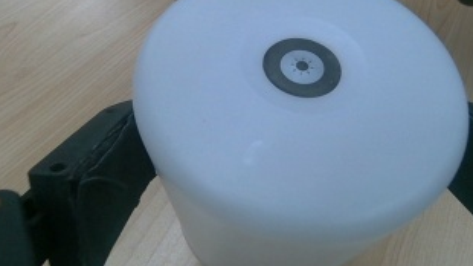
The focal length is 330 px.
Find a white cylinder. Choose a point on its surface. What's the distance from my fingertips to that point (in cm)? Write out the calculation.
Where the fingertips would meet: at (284, 116), depth ~ 11.4 cm
White cylinder: at (299, 101), depth ~ 6.6 cm
Ahead = object depth - fingertip depth = 6.6 - 11.4 = -4.8 cm
Right of the fingertips ~ -0.1 cm
Down from the fingertips ~ -0.6 cm
Total distance = sqrt(ahead**2 + right**2 + down**2) = sqrt((-4.8)**2 + (-0.1)**2 + (-0.6)**2) = 4.8 cm
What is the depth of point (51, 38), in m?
0.239
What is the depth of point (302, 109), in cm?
6.5
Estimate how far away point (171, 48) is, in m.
0.073
